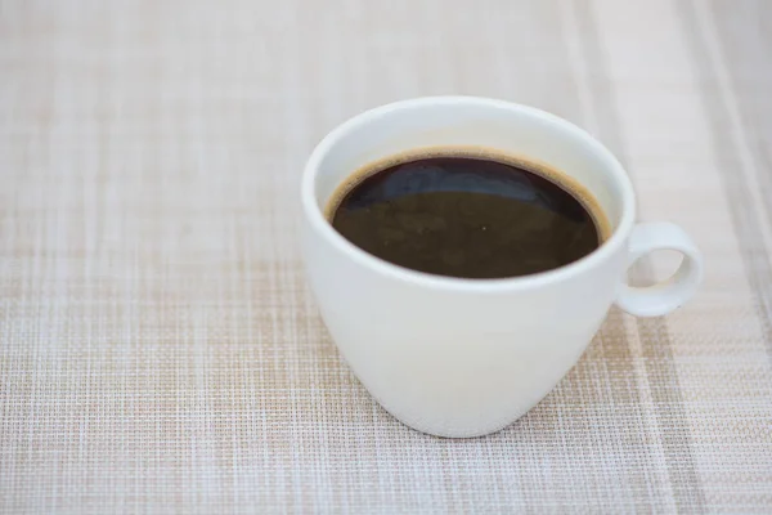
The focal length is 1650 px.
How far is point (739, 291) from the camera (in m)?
0.492
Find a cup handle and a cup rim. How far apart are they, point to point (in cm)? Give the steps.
Cup handle: at (672, 285), depth ~ 44.1 cm
Cup rim: at (458, 281), depth ~ 39.0 cm
Gap across the image ~ 5.9 cm
Depth gap = 44.1 - 39.0 = 5.1 cm
Total distance = sqrt(gap across the image**2 + depth gap**2) = sqrt(5.9**2 + 5.1**2) = 7.8 cm
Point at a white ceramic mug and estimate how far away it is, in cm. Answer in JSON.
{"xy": [475, 321], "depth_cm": 39.5}
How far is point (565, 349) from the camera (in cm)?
41.4
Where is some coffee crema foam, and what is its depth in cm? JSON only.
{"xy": [468, 213], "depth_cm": 43.1}
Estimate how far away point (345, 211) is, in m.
0.431
